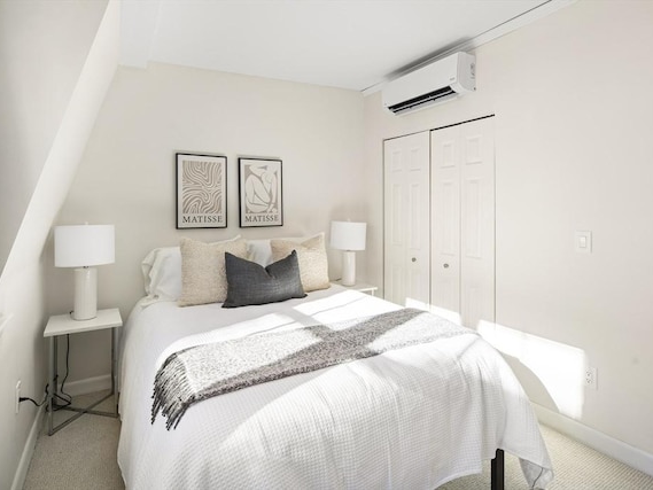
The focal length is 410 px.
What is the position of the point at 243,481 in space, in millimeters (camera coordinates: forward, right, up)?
(1209, -246, -702)

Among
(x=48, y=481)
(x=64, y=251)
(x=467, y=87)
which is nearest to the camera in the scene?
(x=48, y=481)

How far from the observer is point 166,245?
3.21 metres

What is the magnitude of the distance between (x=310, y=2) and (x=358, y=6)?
287 mm

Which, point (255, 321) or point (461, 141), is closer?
point (255, 321)

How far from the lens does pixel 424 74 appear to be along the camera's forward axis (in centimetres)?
312

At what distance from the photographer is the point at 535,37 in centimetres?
256

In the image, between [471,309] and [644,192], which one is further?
[471,309]

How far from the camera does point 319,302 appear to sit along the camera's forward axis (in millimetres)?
2761

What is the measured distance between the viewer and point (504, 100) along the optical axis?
276cm

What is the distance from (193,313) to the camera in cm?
246

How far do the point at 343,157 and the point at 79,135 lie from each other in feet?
7.68

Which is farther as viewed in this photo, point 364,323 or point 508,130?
point 508,130

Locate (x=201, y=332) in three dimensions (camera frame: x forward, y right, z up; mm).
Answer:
(2088, -644, -448)

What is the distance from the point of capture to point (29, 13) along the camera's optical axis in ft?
4.77

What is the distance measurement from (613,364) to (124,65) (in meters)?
3.72

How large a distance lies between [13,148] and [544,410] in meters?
3.09

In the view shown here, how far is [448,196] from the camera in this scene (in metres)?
3.21

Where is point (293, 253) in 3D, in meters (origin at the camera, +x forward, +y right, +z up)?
(3.00, -0.25, -0.06)

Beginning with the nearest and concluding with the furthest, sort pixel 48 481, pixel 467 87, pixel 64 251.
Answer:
pixel 48 481 → pixel 64 251 → pixel 467 87

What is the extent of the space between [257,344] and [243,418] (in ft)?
1.81

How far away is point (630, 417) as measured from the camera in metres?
2.16

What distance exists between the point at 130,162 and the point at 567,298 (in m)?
3.11
